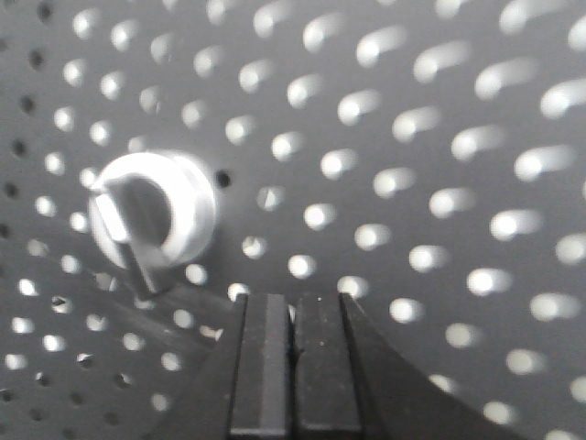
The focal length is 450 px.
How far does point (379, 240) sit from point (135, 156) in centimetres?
8.5

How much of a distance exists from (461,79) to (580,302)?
0.070 meters

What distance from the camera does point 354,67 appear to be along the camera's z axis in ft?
0.427

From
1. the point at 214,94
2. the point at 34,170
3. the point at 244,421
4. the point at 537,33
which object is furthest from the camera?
the point at 34,170

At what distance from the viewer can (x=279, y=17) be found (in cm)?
14.0

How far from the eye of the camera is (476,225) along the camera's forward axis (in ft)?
0.414

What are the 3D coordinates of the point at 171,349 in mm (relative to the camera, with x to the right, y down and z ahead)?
(-44, 53, 165)

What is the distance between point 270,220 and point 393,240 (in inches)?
1.53

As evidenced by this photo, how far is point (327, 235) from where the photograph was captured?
0.142 m

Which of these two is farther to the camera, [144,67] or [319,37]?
[144,67]

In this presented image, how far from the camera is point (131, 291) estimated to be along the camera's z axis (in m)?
0.168

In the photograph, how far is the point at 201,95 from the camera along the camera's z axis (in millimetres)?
150

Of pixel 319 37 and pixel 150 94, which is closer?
pixel 319 37

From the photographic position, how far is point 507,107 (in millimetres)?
120

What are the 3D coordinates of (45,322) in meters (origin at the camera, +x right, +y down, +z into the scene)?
(-0.097, 0.046, 0.180)

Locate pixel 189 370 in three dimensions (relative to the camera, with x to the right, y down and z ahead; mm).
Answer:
(-37, 60, 163)

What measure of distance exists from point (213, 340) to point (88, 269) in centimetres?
5.6

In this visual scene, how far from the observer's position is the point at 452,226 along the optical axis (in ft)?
0.423

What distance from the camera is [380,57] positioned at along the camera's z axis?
126mm

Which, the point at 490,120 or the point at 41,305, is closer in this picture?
the point at 490,120

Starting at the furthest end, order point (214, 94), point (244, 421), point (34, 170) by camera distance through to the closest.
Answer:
point (34, 170) → point (214, 94) → point (244, 421)

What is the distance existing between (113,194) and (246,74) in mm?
55

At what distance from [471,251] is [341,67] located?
0.065 metres
